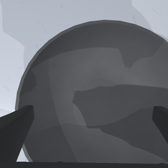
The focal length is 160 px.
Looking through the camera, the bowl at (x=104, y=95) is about 190 millimetres away.
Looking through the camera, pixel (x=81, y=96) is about 190 millimetres away.
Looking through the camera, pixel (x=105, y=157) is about 174 millimetres away.
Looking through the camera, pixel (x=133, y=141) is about 178 millimetres away.
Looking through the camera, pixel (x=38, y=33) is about 203 millimetres away.
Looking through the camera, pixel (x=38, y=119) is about 164 millimetres away.
